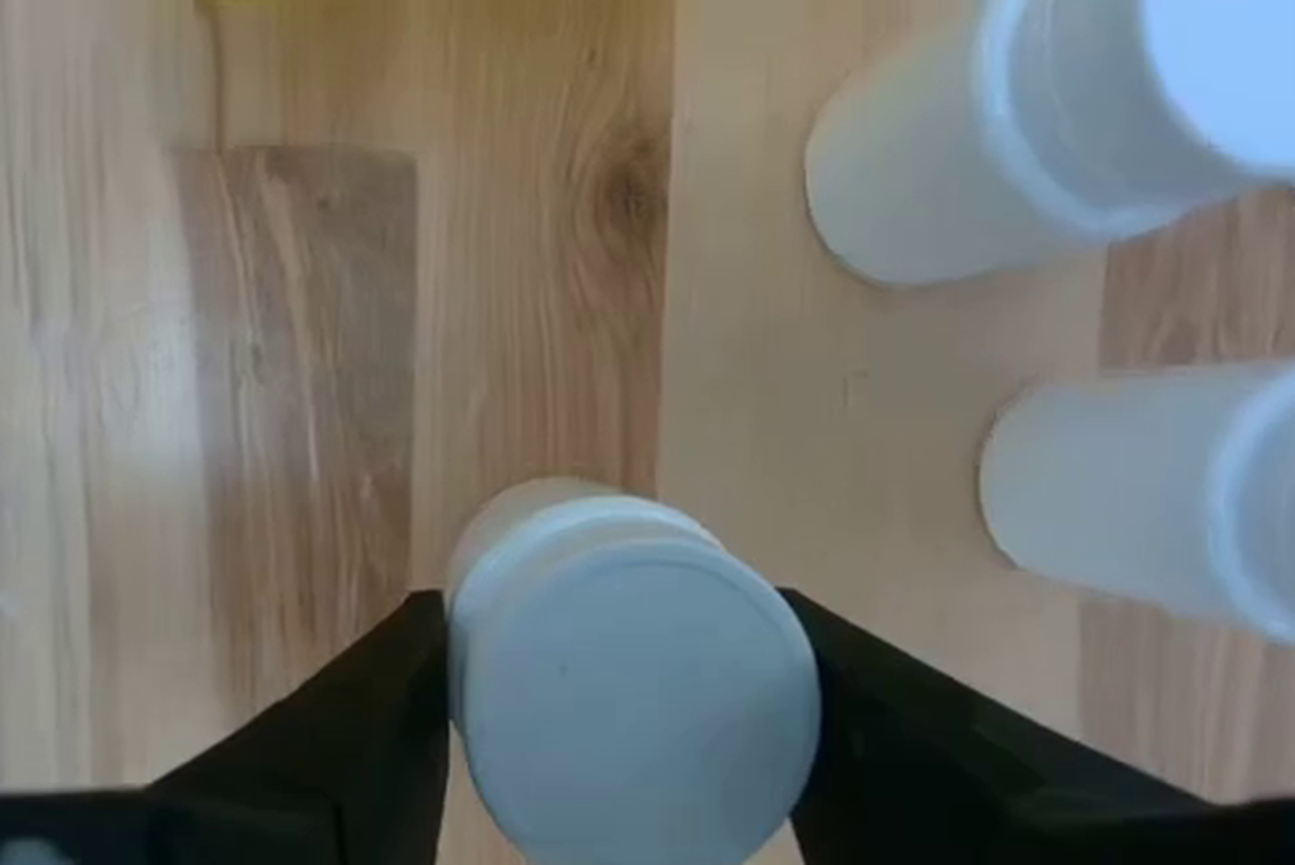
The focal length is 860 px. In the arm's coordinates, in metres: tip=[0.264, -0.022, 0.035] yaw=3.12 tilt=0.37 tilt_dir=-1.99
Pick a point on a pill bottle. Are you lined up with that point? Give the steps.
Pill bottle: pixel (627, 694)
Where the gripper would land: (617, 635)
Offset right in the image ≈ -0.005 m
Offset up in the image ≈ -0.001 m
Image right, in the arm's axes = (cos(yaw), sin(yaw)) = (cos(3.12), sin(3.12)) = (-1.000, 0.022)
Image up, in the arm's axes = (-sin(yaw), cos(yaw)) = (-0.022, -1.000)
Move = offset right * image right + offset up * image up = -0.005 * (-1.000, 0.022) + (-0.001) * (-0.022, -1.000) = (0.005, 0.001) m
Goal = tip + move = (0.264, -0.022) + (0.005, 0.001) = (0.269, -0.021) m
Length of the move = sqrt(0.005^2 + 0.001^2) = 0.005 m
Lined up (within 0.02 m)? 0.005 < 0.02, so yes
